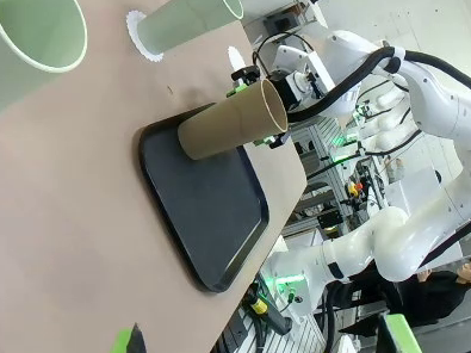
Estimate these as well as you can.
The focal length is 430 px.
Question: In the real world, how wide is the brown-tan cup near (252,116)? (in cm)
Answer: Approximately 7.0 cm.

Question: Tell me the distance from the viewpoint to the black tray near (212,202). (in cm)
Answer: Approximately 69.3 cm.

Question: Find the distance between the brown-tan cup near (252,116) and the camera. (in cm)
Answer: Approximately 60.2 cm.

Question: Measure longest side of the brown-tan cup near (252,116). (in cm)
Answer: Approximately 16.4 cm.

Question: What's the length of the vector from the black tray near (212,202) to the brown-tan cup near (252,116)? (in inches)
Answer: Approximately 6.6 in.

